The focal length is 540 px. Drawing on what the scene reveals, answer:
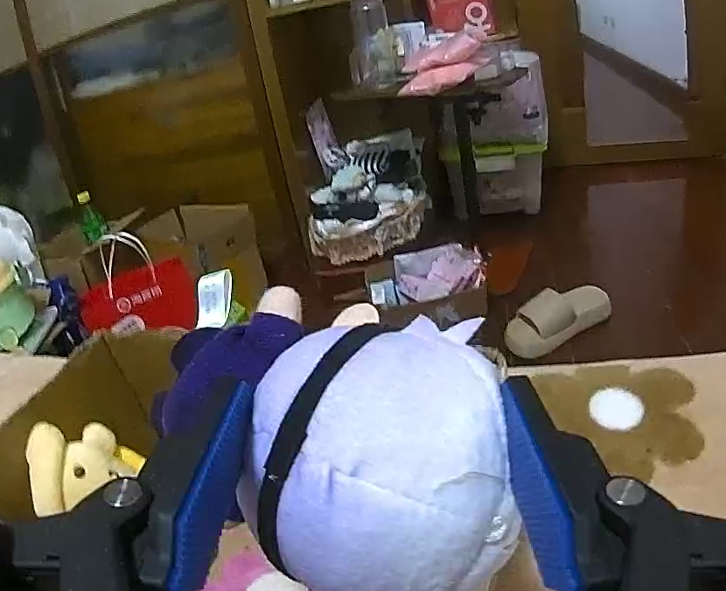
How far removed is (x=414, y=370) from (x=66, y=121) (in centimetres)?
163.0

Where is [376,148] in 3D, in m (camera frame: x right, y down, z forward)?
(0.034, -0.374, 1.344)

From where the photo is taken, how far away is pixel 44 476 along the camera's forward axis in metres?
0.240

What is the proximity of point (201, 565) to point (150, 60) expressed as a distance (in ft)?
4.909

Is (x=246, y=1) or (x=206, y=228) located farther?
(x=206, y=228)

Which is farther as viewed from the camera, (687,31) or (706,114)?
(706,114)

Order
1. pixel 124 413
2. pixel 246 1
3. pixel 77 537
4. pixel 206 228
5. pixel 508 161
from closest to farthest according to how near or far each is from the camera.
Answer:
pixel 77 537 → pixel 124 413 → pixel 246 1 → pixel 206 228 → pixel 508 161

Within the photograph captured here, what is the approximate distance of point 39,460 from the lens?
244 mm

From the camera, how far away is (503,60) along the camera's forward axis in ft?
3.668

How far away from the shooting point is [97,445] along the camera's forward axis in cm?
26.8

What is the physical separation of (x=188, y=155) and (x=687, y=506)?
1435 mm

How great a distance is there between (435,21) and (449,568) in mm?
1595

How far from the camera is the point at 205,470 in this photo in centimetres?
8.6

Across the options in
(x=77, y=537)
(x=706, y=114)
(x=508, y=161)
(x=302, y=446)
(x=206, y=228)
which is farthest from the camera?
(x=706, y=114)

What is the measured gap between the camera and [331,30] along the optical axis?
4.210 feet

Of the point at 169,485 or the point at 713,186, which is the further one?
the point at 713,186

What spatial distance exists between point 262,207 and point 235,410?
1.368 metres

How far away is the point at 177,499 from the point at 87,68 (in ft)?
5.270

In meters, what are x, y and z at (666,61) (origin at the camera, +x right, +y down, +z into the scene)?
(1.052, -0.785, 1.522)

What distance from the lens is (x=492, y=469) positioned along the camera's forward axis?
0.103 m

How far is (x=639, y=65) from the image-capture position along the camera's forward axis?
5.106 feet

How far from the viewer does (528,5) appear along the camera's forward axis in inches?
58.26

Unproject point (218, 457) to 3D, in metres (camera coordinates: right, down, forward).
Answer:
(-0.026, 0.029, 0.092)
